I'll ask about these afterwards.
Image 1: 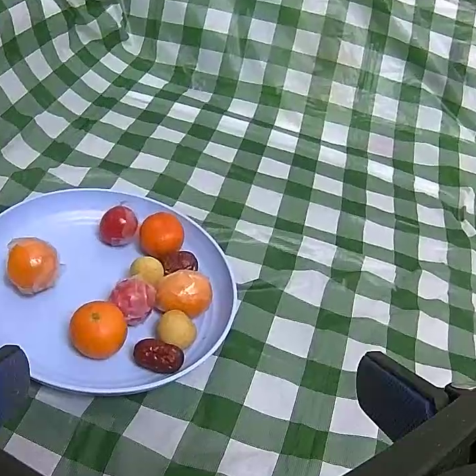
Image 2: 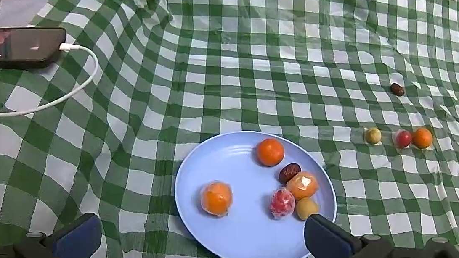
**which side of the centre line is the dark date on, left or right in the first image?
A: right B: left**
B

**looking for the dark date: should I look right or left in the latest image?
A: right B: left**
A

